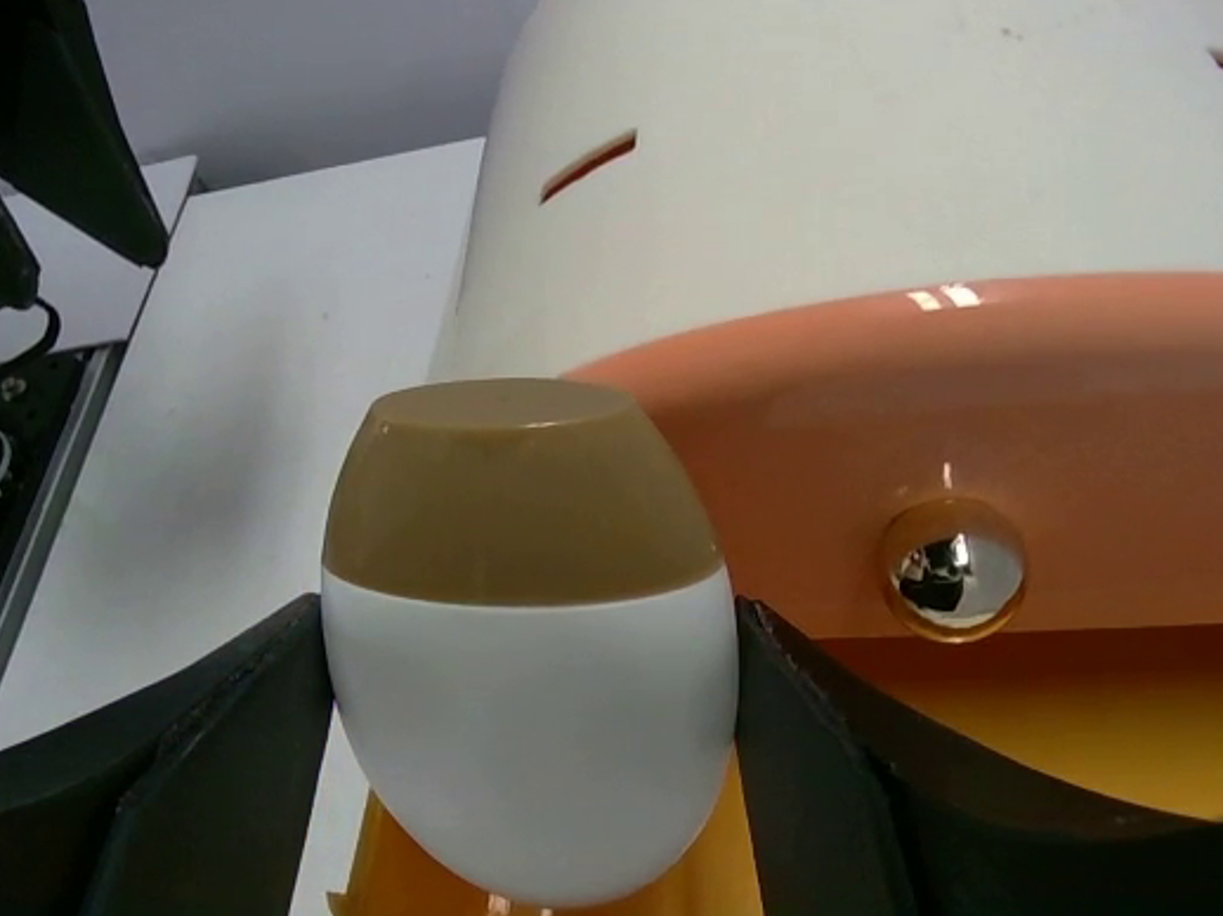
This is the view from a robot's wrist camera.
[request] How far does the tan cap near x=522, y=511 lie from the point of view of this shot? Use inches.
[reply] Roughly 4 inches from the viewpoint.
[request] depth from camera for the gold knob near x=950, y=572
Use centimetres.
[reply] I'd say 14 centimetres.
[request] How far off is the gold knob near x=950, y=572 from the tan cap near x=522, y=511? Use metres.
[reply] I get 0.07 metres.
